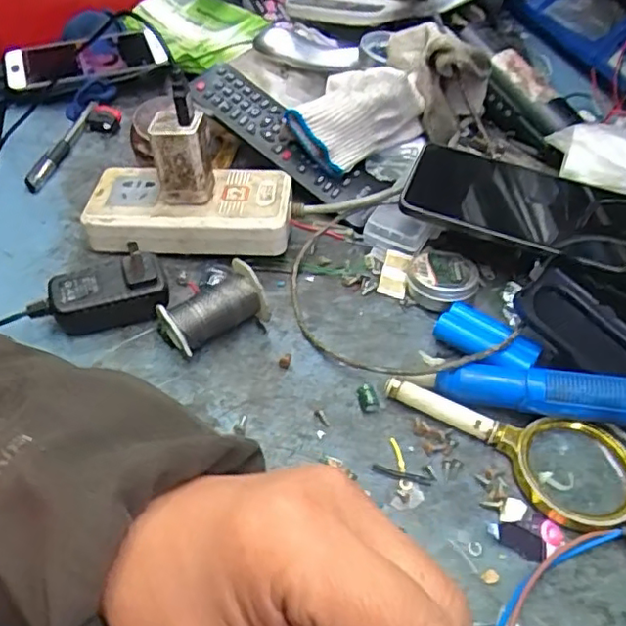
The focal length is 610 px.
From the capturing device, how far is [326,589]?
156 mm

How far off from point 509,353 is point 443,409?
6.2 cm

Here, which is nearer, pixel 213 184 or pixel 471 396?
pixel 471 396

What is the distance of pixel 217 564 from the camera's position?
0.168m

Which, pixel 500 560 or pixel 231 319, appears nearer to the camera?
pixel 500 560

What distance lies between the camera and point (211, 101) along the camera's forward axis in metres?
0.517

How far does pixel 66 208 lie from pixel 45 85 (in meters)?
0.150

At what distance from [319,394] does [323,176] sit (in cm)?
19.6

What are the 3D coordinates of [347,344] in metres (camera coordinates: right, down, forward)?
(0.024, 0.022, 0.415)

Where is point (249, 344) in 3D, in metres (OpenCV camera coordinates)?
(-0.042, 0.021, 0.408)

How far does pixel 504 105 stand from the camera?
21.97 inches

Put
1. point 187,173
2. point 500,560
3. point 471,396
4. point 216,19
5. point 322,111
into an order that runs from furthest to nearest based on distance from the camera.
point 216,19
point 322,111
point 187,173
point 471,396
point 500,560

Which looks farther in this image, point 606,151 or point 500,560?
point 606,151

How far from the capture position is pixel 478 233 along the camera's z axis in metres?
0.429

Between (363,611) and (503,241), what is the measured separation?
32.4 cm

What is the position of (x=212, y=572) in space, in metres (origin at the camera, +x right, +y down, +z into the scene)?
(-0.028, 0.072, 0.169)

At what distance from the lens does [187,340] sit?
0.380 metres

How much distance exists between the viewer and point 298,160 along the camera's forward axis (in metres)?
0.499

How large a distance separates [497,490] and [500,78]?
368mm

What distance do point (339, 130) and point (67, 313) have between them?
24.6 cm

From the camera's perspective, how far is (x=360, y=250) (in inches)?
18.92

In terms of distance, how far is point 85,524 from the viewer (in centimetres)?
18.9

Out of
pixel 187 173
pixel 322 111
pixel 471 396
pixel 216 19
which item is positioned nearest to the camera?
pixel 471 396
